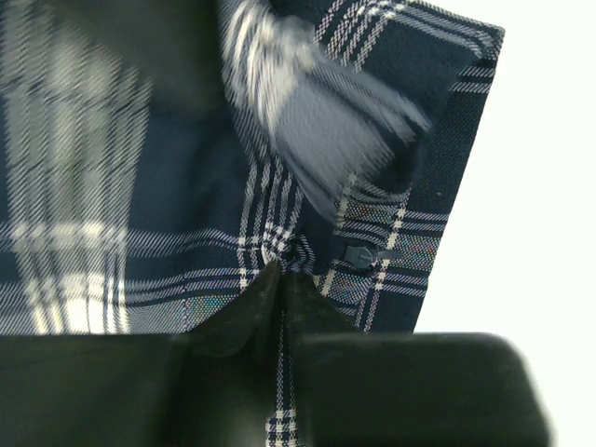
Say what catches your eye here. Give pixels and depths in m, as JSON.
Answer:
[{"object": "plaid cloth", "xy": [265, 209], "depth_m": 0.143}]

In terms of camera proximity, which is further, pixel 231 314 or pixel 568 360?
pixel 568 360

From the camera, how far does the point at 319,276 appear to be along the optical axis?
0.14 m

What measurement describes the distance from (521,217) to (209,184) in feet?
0.39

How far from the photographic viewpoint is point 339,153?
0.13m

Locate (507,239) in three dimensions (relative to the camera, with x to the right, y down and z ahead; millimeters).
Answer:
(79, 4, 139)

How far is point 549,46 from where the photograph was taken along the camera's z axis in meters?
0.12

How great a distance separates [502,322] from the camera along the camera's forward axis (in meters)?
0.15

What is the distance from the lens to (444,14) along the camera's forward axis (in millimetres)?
120

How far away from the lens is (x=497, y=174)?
0.437 ft

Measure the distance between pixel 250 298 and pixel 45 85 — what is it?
113 mm

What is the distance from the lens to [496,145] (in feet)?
0.43

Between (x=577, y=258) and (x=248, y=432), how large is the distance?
0.14m

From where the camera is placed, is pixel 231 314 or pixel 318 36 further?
pixel 318 36

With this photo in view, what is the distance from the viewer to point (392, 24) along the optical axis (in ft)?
0.40

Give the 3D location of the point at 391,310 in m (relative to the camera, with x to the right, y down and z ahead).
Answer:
(0.037, 0.034, 0.150)

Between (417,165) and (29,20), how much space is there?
147 millimetres
